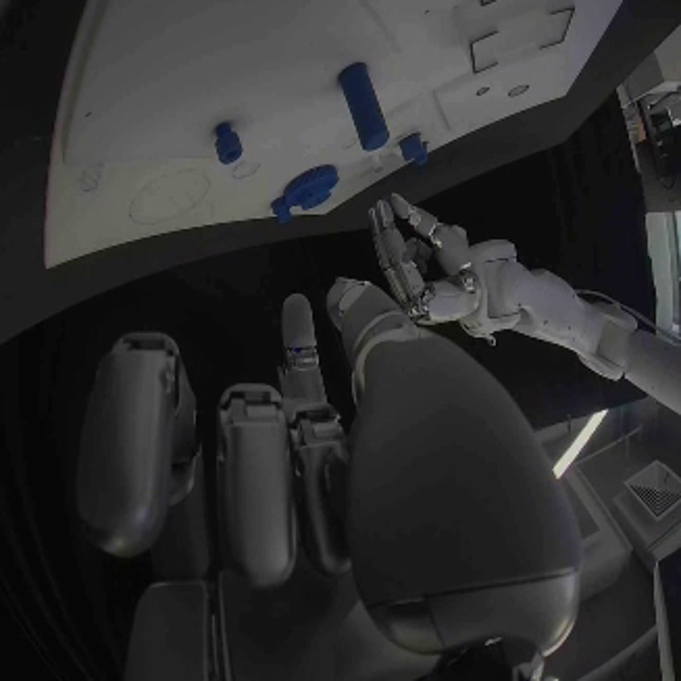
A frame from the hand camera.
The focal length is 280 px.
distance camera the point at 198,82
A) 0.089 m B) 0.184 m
A
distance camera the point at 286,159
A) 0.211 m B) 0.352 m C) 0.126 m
A
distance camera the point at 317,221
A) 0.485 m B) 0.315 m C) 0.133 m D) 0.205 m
A
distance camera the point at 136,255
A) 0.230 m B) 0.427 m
A
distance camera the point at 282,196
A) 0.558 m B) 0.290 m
B
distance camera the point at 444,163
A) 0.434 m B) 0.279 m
A
